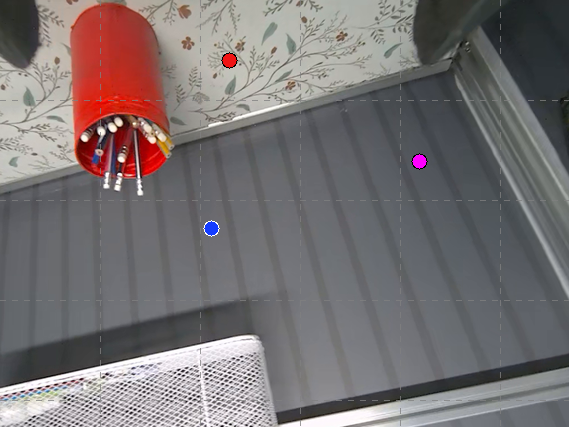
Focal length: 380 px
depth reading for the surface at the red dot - 0.55 m.
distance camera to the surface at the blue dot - 0.61 m.
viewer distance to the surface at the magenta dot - 0.65 m.
